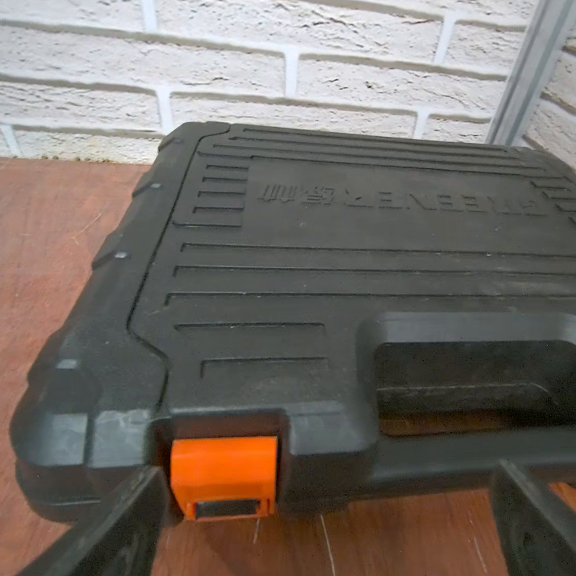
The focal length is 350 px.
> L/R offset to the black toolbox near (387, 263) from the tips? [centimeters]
right 2.8
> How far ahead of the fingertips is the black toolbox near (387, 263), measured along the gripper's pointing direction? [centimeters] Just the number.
10.8
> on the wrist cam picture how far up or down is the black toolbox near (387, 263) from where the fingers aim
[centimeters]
up 1.7
